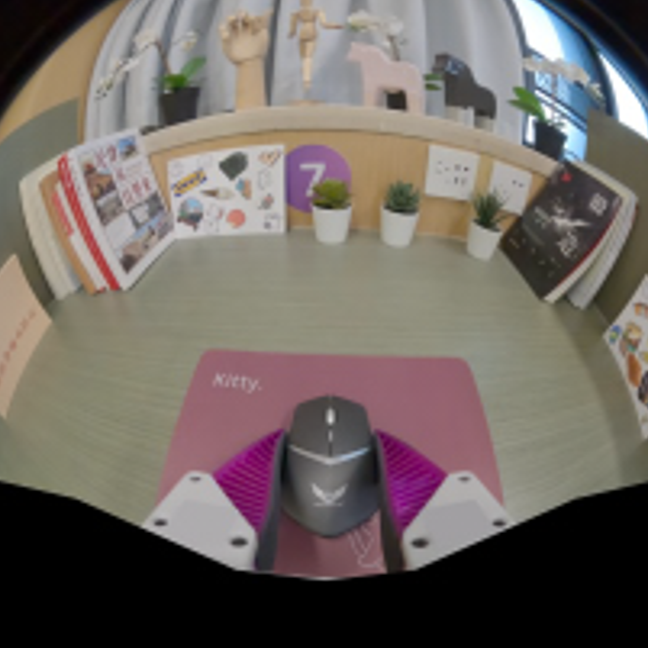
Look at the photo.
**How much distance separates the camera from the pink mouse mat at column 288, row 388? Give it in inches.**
Somewhere near 9.3 inches.

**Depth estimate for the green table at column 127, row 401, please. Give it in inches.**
Approximately 8.5 inches.

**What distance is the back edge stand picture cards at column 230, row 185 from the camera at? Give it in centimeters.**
Estimated at 40.4 centimeters.

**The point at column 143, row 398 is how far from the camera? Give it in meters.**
0.222 meters from the camera.

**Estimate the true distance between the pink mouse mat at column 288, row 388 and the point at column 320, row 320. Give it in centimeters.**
Best guess: 9.0 centimeters.

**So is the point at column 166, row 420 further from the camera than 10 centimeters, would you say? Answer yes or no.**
Yes

